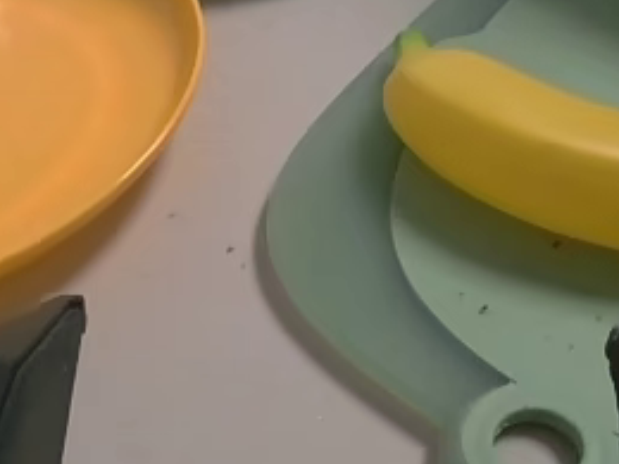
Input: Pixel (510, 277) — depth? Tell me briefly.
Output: Somewhere near 0.228 meters.
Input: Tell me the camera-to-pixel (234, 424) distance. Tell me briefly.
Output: That's 0.209 meters.
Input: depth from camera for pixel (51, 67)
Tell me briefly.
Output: It's about 0.306 meters away.
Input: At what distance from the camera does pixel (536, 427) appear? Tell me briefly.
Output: Around 0.201 meters.
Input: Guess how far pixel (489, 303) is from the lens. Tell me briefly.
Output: That's 0.223 meters.
